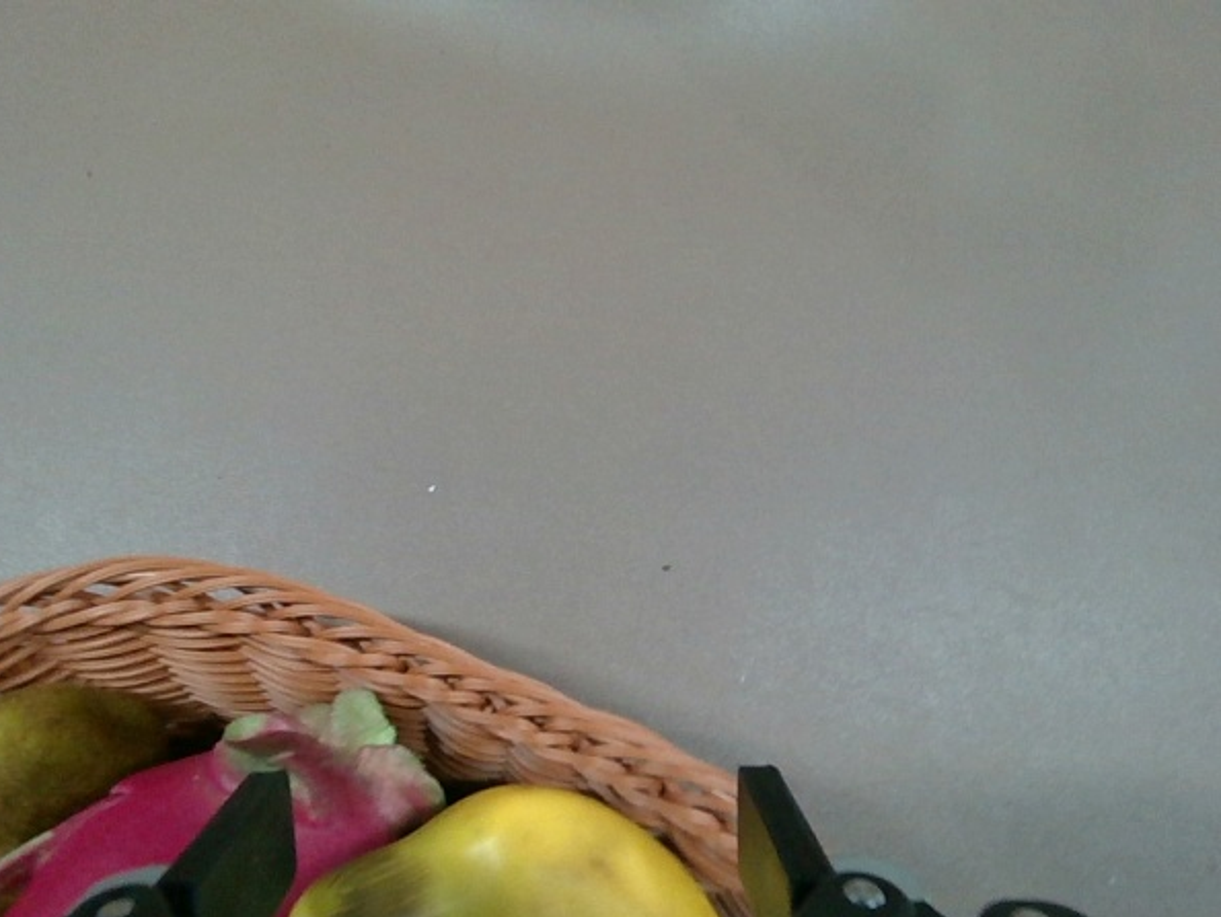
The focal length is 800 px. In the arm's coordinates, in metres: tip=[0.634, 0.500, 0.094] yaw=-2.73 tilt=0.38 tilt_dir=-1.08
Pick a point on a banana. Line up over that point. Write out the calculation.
Banana: pixel (523, 887)
Spot straight below the gripper: (523, 779)
Error right in the picture ≈ 0.002 m
Error up in the picture ≈ -0.021 m
Picture right, in the arm's axes = (cos(yaw), sin(yaw)) = (cos(-2.73), sin(-2.73)) = (-0.916, -0.400)
Picture up, in the arm's axes = (-sin(yaw), cos(yaw)) = (0.400, -0.916)
Move = error right * picture right + error up * picture up = 0.002 * (-0.916, -0.400) + (-0.021) * (0.400, -0.916) = (-0.010, 0.018) m
New position = tip + move = (0.634, 0.500) + (-0.010, 0.018) = (0.624, 0.518) m
Distance to move = sqrt((-0.010)^2 + 0.018^2) = 0.021 m
Lined up before moving (within 0.02 m)? 0.021 >= 0.02, so no
